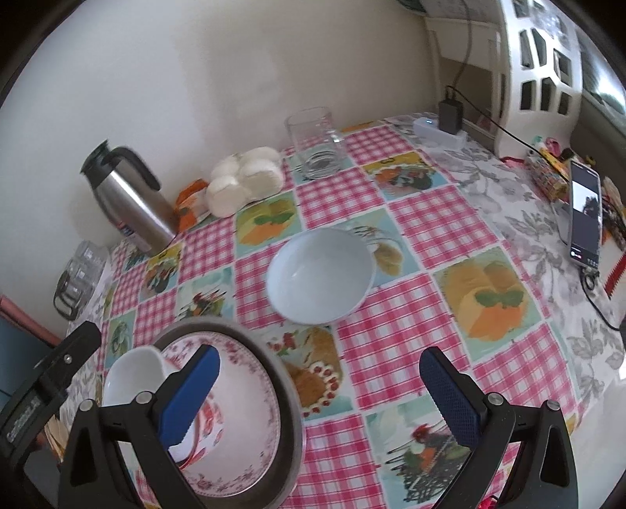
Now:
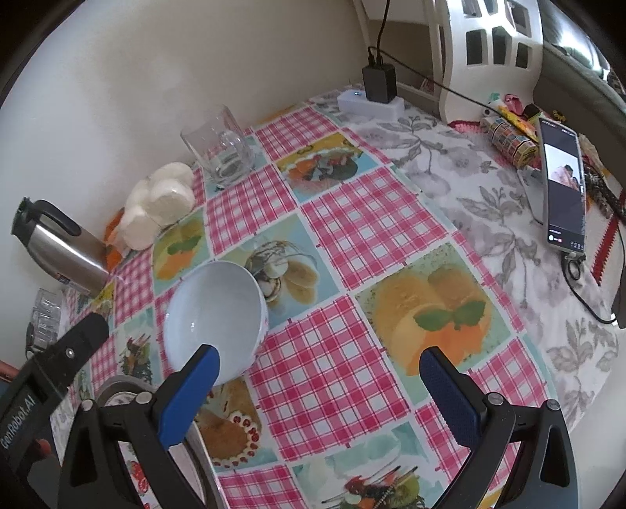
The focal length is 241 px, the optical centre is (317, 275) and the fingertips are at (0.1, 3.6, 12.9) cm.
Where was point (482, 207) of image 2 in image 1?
[523, 225]
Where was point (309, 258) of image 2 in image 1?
[395, 242]
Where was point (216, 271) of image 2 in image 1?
[327, 236]
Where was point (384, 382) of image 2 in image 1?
[451, 340]
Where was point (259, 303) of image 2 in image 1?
[370, 265]
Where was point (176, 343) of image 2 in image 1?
[278, 290]
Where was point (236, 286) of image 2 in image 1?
[348, 249]
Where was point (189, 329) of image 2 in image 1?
[289, 280]
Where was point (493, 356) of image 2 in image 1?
[529, 332]
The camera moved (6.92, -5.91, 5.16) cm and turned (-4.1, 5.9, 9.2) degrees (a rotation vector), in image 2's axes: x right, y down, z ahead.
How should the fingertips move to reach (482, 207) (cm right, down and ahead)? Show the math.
Match in image 1: (523, 225)
Lens distortion: too large to triangulate
Depth by eye ≈ 22.3 cm
Right of the camera ≈ 19.2 cm
Down from the camera ≈ -8.0 cm
From the fingertips = (right, down, depth) - fingertips = (19.2, -8.0, 22.3) - (0.1, 3.6, 12.9) = (19.1, -11.6, 9.4) cm
Would closing now pinch that exact spot? no
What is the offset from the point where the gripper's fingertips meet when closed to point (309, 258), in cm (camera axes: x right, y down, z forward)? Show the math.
Match in image 1: (395, 242)
Lens distortion: too large to triangulate
Depth by eye ≈ 25.1 cm
Right of the camera = (x - centre x) × depth / focal length = (309 - 317) × 25.1 / 241 = -0.8 cm
Down from the camera = (y - centre y) × depth / focal length = (258 - 275) × 25.1 / 241 = -1.8 cm
From the fingertips = (right, down, depth) - fingertips = (-0.8, -1.8, 25.1) - (0.1, 3.6, 12.9) = (-0.9, -5.4, 12.2) cm
Would closing now pinch that exact spot? no
